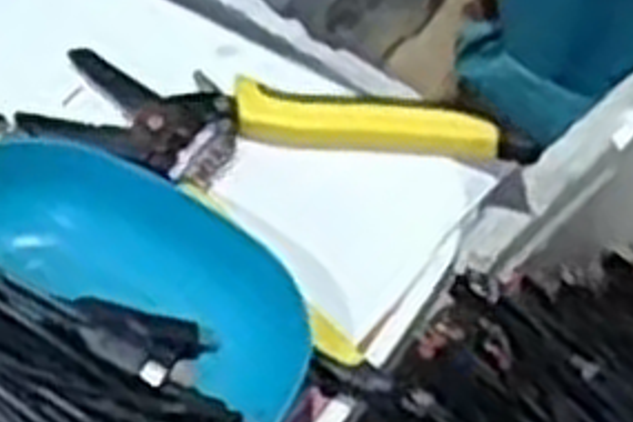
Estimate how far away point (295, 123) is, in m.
0.535
